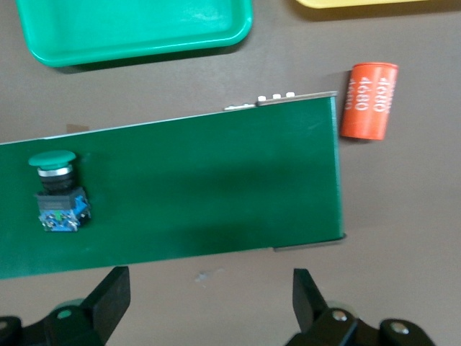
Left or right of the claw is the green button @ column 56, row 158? left
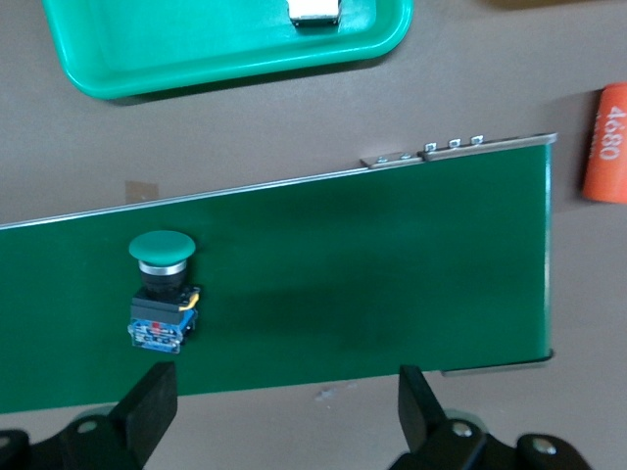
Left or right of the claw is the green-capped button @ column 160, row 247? left
